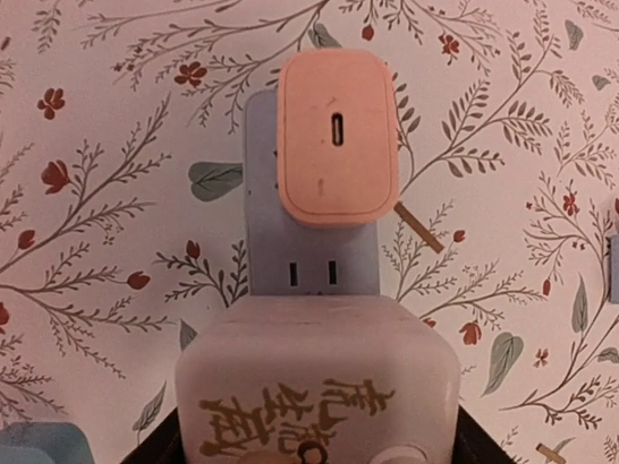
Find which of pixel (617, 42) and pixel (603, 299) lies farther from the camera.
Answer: pixel (617, 42)
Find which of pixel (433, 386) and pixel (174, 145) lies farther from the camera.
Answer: pixel (174, 145)
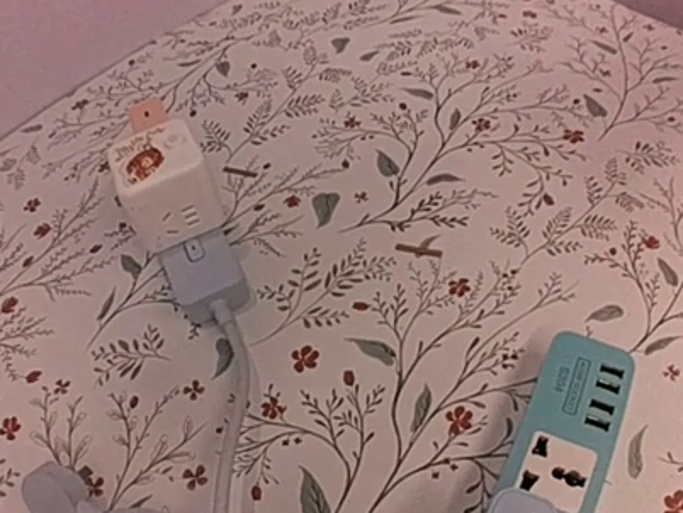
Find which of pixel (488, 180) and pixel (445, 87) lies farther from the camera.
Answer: pixel (445, 87)
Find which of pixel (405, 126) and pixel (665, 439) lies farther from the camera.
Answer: pixel (405, 126)
